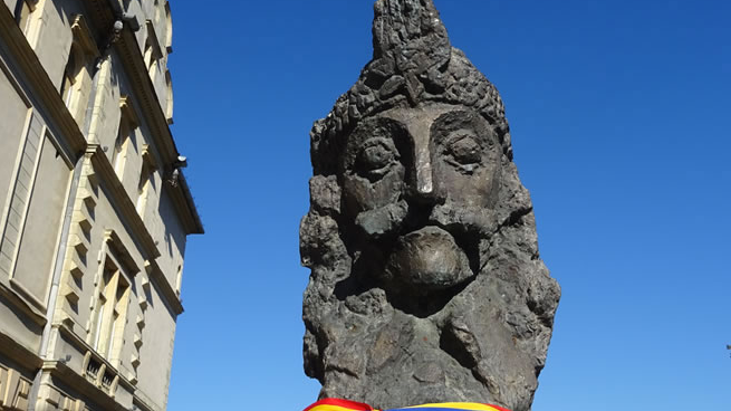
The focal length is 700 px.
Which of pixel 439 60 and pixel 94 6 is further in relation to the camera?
pixel 94 6

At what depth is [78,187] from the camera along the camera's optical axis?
14.0m

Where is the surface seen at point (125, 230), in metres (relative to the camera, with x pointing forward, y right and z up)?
(17.58, -5.94, -0.62)

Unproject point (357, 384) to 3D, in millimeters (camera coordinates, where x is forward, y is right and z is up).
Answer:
(5394, -56, -1366)

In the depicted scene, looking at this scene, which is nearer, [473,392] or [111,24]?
[473,392]

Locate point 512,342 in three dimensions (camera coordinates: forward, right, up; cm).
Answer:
(567, 120, -111)

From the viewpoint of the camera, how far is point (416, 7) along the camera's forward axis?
5.99 meters

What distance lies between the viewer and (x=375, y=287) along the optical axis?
592cm

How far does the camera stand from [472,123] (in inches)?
234

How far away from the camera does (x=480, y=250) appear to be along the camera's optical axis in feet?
19.2

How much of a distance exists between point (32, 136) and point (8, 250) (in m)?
2.01

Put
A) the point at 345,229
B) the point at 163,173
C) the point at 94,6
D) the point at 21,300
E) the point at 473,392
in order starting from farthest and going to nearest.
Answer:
the point at 163,173 → the point at 94,6 → the point at 21,300 → the point at 345,229 → the point at 473,392

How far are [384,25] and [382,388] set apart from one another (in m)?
3.05

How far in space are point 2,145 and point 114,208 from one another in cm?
571

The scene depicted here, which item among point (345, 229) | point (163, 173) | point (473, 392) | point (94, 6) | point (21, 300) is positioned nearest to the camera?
point (473, 392)

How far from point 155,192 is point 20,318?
9374mm

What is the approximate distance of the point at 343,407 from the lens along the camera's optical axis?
4431mm

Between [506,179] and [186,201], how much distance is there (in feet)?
65.3

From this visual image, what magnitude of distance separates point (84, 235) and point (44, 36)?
3953 millimetres

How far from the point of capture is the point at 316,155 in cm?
666

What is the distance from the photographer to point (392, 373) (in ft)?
17.7

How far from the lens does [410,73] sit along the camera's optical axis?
19.4ft

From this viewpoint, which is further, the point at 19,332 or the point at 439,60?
the point at 19,332
